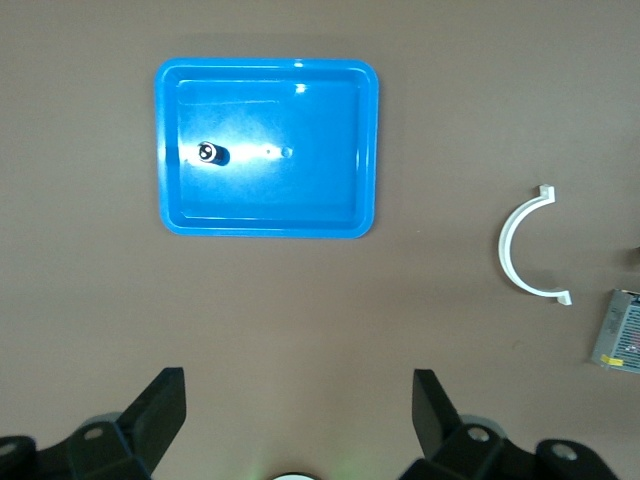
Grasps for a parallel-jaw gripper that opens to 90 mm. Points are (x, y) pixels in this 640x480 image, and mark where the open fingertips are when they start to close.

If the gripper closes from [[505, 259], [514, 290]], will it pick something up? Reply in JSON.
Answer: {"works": false, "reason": "finger_hits_object"}

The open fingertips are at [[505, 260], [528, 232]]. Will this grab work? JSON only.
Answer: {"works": false, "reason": "finger_hits_object"}

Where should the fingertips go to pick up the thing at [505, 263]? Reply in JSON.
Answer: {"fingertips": [[491, 260], [511, 255]]}

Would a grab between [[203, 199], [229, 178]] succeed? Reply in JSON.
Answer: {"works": false, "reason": "misses"}

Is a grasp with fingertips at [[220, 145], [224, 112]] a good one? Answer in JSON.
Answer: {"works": false, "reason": "finger_hits_object"}

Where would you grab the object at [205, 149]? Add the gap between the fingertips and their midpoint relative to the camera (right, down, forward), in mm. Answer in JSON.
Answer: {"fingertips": [[209, 169], [216, 137]], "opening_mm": 50, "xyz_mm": [-169, -139, 593]}

